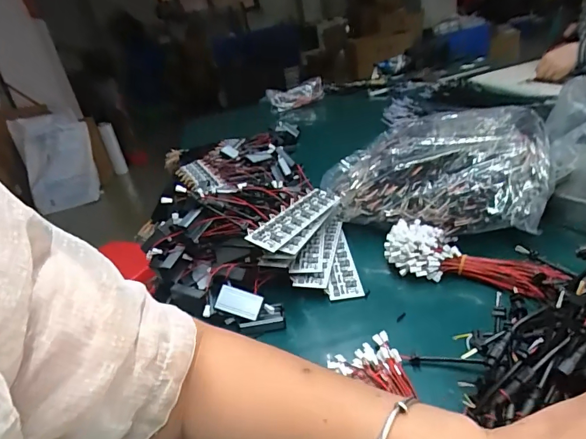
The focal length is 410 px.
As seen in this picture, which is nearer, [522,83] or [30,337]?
[30,337]

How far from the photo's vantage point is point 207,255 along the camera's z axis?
1.752 ft

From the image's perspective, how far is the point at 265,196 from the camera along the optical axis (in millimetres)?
573

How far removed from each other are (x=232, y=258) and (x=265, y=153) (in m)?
0.399

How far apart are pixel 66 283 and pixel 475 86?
1.217 metres

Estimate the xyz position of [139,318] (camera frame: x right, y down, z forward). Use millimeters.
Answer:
(-92, 59, 247)

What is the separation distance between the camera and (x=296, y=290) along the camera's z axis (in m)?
0.499

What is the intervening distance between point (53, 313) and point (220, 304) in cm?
25.7

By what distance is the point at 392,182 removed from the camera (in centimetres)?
59.0

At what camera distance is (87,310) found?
22.9 centimetres

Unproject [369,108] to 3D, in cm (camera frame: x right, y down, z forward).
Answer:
(25.6, -37.3, 139.3)

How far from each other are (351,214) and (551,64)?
2.529 feet

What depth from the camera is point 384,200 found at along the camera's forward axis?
1.911 ft

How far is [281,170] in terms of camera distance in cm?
82.4

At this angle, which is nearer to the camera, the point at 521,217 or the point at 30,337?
the point at 30,337

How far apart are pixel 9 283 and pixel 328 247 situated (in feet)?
1.387

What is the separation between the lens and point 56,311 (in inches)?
8.40

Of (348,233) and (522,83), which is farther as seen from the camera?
(522,83)

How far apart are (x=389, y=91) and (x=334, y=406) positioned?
121.6 centimetres

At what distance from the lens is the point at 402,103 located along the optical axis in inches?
41.75

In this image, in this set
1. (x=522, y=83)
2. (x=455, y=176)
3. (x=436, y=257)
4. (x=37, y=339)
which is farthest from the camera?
(x=522, y=83)

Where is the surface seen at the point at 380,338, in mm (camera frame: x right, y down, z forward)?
(87, 118, 412)

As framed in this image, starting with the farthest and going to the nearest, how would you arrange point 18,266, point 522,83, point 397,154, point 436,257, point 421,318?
point 522,83 > point 397,154 > point 436,257 > point 421,318 > point 18,266
